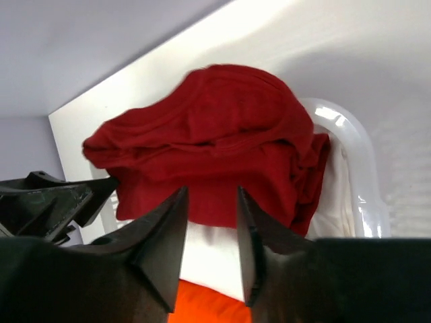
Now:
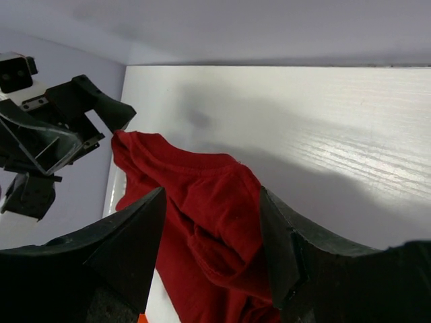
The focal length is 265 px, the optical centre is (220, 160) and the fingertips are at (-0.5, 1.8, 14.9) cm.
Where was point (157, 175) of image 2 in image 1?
[153, 135]
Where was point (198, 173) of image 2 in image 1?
[185, 105]
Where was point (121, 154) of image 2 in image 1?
[102, 156]
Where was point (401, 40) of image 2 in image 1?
out of view
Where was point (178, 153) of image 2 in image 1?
[156, 107]
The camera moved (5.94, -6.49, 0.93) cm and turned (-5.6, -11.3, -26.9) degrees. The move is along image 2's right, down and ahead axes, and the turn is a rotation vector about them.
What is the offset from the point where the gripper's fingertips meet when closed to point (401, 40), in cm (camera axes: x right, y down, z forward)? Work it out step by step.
Same point in image 1: out of view, so can't triangulate
Estimated depth ≈ 16.9 cm
Right of the camera ≈ 11.7 cm
Down from the camera ≈ -7.8 cm
From the fingertips = (right, down, depth) − fingertips = (11.7, -7.8, 16.9) − (-0.5, 1.8, 14.9) = (12.2, -9.6, 2.0) cm
Between the fingers? no
